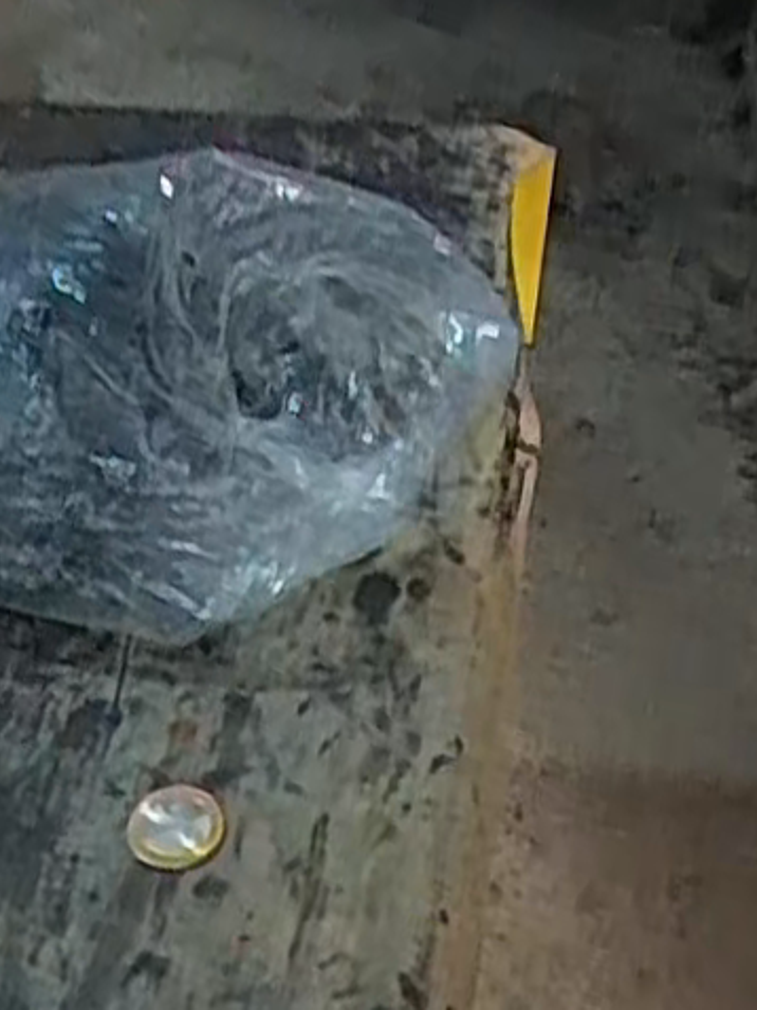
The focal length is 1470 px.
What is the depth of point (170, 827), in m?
0.454
